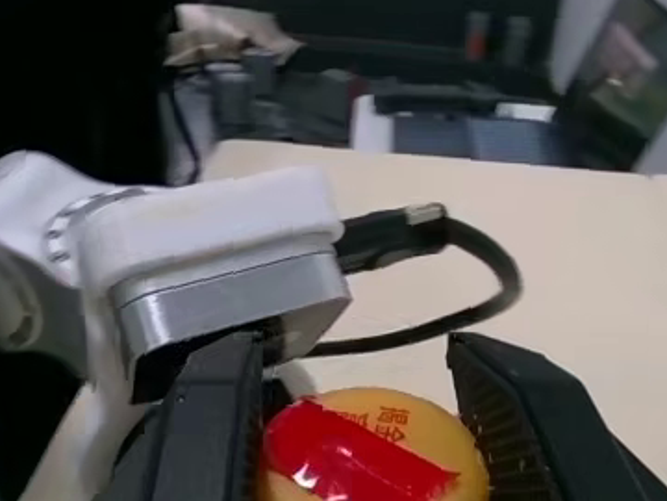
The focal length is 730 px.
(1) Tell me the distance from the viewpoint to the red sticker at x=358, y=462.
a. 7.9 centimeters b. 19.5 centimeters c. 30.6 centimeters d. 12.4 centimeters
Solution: a
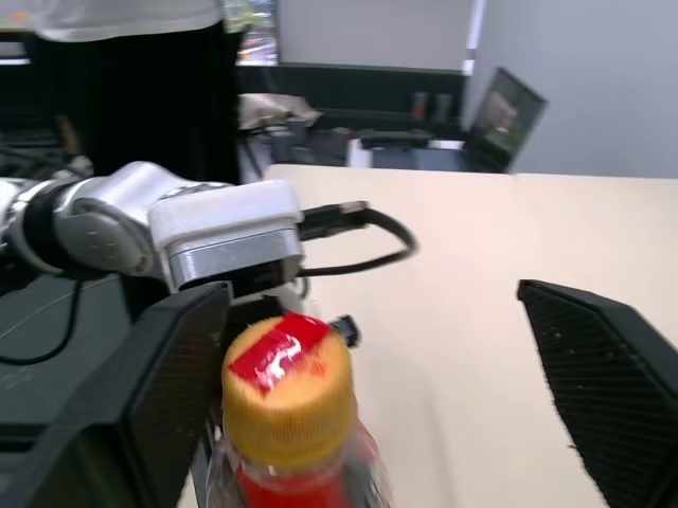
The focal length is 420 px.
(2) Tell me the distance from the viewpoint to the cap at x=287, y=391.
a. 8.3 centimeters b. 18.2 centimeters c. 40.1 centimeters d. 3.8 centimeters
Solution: a
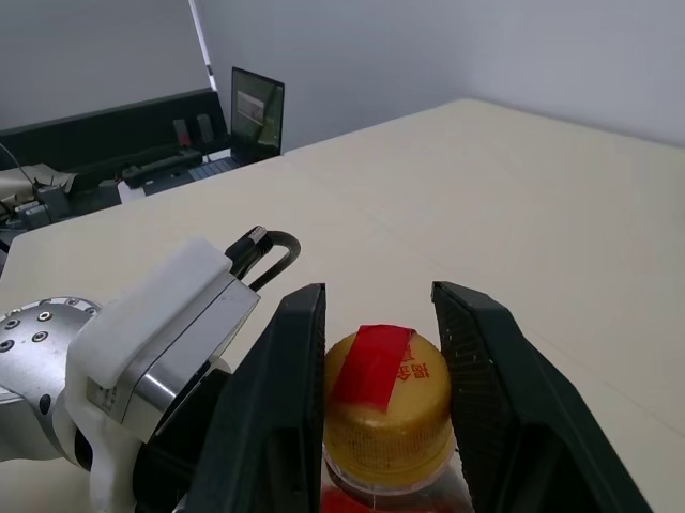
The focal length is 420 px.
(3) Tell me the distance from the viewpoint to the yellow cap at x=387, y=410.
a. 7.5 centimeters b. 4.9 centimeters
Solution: a
